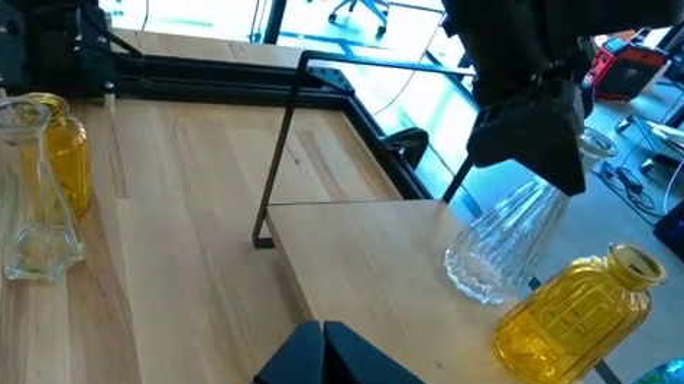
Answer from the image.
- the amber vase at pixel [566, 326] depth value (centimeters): 32
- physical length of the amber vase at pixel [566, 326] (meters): 0.12
